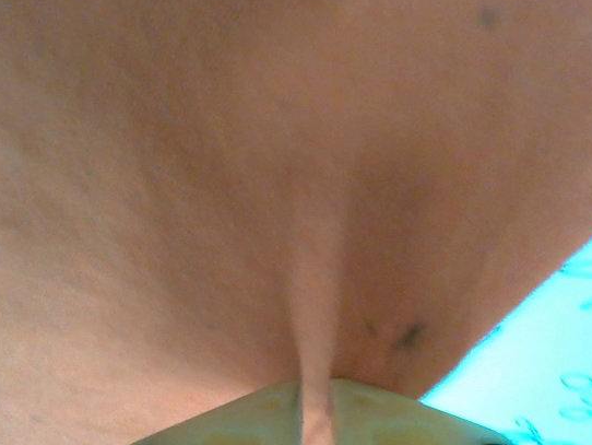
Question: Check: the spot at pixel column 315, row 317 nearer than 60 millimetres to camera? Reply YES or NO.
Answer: NO

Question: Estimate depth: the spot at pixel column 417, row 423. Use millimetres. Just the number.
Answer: 69

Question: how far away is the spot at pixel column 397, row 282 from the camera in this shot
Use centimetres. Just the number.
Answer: 7.8

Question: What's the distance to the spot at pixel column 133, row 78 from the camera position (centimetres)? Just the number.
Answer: 6.8

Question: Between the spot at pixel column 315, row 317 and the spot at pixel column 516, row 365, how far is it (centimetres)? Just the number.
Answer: 4.0

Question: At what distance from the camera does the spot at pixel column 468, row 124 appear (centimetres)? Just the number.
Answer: 6.3

